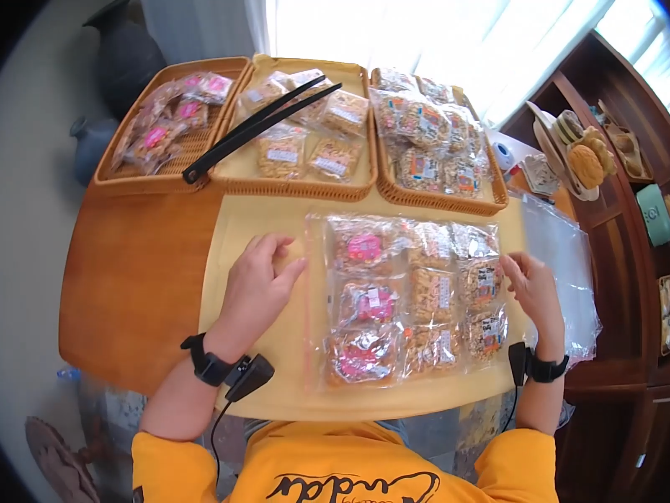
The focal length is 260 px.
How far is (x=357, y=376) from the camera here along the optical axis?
0.292 meters

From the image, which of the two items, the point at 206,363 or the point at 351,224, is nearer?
the point at 206,363

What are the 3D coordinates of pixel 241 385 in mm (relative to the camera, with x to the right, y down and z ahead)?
(-107, 149, 248)

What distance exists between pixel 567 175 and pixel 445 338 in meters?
0.382

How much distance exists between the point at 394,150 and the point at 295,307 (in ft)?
0.949

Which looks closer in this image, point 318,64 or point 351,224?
point 351,224

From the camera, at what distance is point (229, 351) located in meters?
0.226

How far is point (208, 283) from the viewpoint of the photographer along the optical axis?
1.010 feet

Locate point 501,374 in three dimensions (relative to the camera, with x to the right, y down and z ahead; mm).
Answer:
(271, 202, 323)

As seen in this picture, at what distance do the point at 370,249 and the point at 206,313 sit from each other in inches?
9.24

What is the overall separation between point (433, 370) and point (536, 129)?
0.505m

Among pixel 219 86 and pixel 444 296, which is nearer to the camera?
pixel 444 296

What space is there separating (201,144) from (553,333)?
24.29 inches

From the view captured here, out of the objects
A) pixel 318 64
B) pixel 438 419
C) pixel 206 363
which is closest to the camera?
pixel 206 363

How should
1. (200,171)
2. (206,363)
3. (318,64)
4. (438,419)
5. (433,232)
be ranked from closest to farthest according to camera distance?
(206,363) → (200,171) → (433,232) → (318,64) → (438,419)

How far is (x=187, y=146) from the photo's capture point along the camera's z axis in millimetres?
370

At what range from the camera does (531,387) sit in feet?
0.820

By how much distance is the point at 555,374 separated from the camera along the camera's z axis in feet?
0.743

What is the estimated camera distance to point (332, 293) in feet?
1.060

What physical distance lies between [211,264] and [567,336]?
674 millimetres

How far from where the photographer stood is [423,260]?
0.345 meters

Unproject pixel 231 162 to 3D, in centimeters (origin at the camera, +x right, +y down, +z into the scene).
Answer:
(-16.3, -13.9, 36.5)

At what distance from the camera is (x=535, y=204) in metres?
0.414
